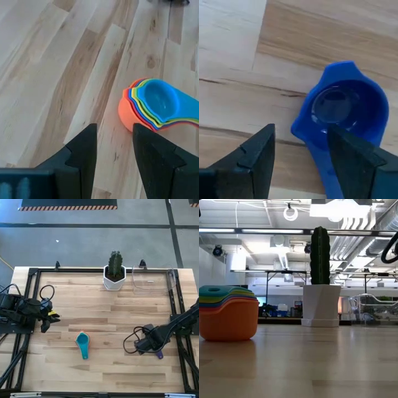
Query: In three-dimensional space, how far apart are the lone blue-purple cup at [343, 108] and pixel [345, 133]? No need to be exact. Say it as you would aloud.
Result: Four centimetres.
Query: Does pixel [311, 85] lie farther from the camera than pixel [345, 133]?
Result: Yes.
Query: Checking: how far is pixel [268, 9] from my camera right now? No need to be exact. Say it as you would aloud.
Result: Ten centimetres.
